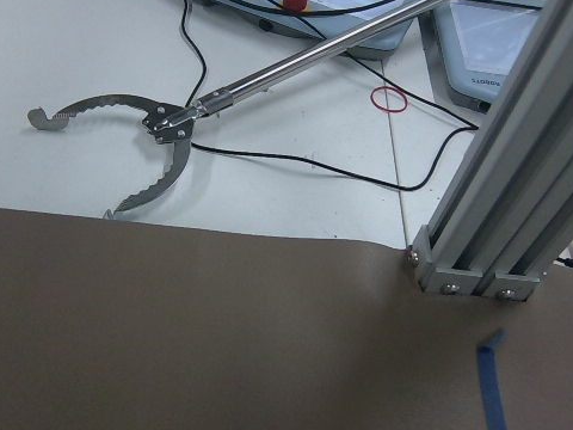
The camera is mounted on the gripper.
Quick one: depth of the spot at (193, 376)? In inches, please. The depth is 10.8in.
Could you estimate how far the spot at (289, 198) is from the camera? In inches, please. Depth: 19.4in.
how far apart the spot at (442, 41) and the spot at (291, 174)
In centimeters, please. ~28.6cm
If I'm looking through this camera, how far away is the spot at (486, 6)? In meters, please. Estimated at 0.716m.
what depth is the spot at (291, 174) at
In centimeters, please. The spot at (291, 174) sits about 51.2cm away.
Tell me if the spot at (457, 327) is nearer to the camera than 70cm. yep
